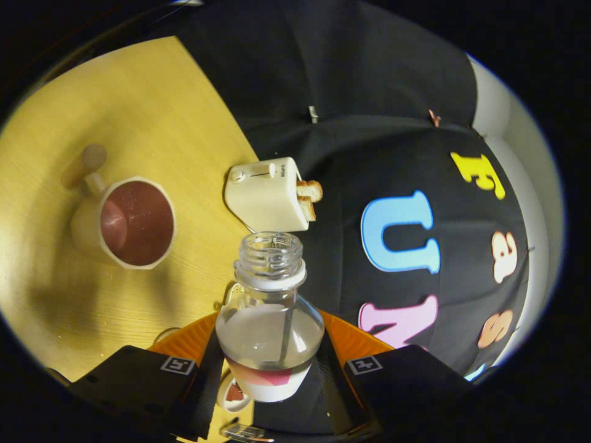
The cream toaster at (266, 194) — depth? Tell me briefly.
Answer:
Roughly 40.6cm.
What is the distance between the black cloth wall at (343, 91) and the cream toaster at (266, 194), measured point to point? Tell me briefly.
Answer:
About 80.8cm.
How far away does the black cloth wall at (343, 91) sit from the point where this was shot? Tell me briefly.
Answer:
76.2cm, roughly.
